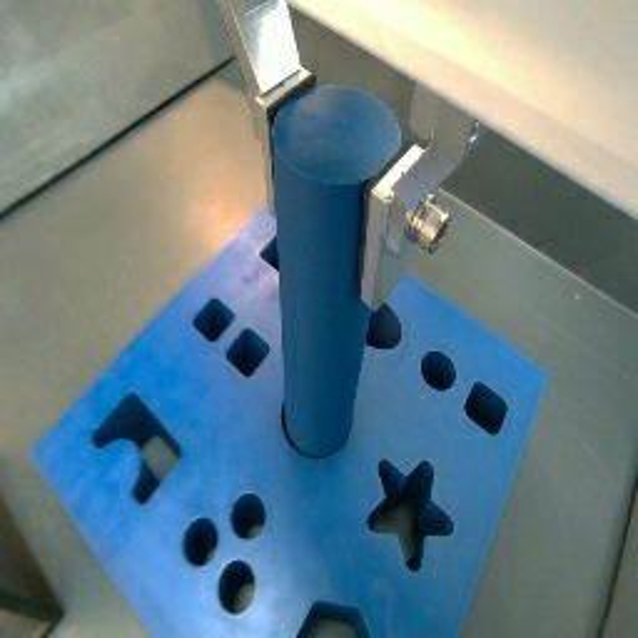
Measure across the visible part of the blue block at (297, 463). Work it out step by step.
Real size ≈ 24.1 cm
Edges: (102, 374), (487, 550)
Apparent size = √((487 − 102)² + (550 − 374)²) = 423 px
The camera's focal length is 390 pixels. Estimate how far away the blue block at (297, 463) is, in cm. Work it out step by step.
Depth = focal length × real size ÷ apparent size = 390 × 24.1 ÷ 423 = 22.2 cm
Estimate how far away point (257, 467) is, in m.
0.223
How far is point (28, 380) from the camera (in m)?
0.304
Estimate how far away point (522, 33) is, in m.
0.067
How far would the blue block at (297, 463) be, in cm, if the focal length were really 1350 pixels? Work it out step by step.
Depth = focal length × real size ÷ apparent size = 1350 × 24.1 ÷ 423 = 76.9 cm
